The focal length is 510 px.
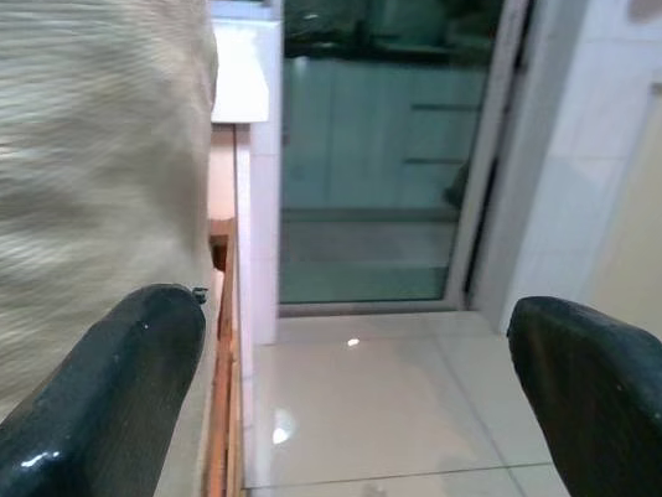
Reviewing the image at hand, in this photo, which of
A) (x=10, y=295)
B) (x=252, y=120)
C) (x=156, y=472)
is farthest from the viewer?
(x=252, y=120)

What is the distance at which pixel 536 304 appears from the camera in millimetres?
95

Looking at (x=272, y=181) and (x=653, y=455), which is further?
(x=272, y=181)

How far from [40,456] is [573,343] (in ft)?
0.248

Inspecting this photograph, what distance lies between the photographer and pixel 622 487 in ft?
0.219

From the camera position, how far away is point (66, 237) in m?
0.127

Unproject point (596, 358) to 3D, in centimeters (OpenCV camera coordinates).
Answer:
(3.8, 1.6, 7.3)

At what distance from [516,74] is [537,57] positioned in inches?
2.36

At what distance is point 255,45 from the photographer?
1.061m

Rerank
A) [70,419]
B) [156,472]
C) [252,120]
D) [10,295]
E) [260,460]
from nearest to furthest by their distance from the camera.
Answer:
1. [70,419]
2. [156,472]
3. [10,295]
4. [252,120]
5. [260,460]

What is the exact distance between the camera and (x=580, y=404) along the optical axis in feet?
0.253

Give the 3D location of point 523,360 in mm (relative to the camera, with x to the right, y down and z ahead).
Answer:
(37, 21, 97)

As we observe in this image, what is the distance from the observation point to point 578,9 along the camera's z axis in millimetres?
1123

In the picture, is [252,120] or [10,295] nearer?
[10,295]

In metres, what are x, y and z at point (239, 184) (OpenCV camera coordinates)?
(-0.119, -0.084, 0.656)

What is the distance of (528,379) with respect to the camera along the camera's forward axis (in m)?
0.095

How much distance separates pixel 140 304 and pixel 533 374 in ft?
0.233

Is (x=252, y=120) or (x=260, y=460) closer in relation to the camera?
(x=252, y=120)

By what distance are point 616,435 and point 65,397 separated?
0.237 feet

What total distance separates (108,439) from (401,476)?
1063 mm

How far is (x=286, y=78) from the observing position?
1.210 metres

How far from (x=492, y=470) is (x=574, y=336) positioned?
1096 millimetres

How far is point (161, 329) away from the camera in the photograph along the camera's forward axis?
0.081 meters
